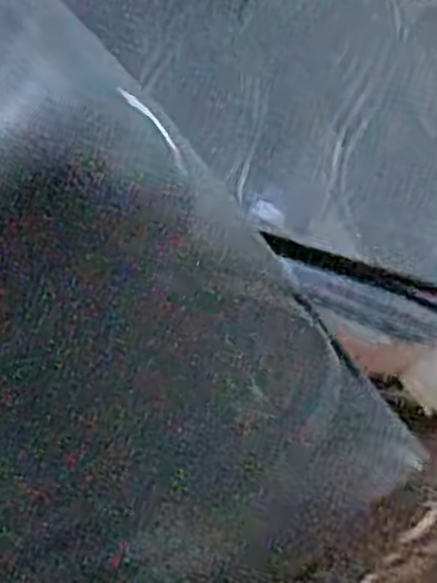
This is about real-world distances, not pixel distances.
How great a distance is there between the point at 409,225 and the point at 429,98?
120mm

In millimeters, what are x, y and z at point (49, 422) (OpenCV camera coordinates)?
(-76, 58, 337)

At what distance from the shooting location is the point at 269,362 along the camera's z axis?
326 mm

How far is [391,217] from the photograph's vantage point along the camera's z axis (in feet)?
2.561

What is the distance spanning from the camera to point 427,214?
77.0 cm

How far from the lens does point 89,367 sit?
340mm

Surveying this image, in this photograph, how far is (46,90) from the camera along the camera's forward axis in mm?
321

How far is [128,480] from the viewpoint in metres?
0.324

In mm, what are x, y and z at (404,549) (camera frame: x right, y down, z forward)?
(49, 69, 217)

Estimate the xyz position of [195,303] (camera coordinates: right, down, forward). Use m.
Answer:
(-0.011, 0.005, 0.332)

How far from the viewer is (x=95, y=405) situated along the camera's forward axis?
336 mm

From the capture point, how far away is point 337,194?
782 mm

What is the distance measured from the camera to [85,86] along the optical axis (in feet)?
1.058
